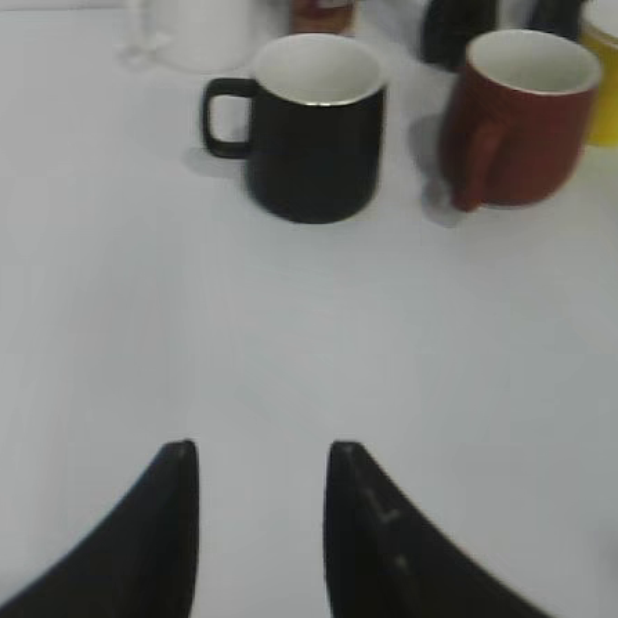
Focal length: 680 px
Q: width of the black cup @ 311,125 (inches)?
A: The real width of the black cup @ 311,125 is roughly 4.5 in.
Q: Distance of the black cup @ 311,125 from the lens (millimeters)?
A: The z-distance from the camera to the black cup @ 311,125 is 386 mm.
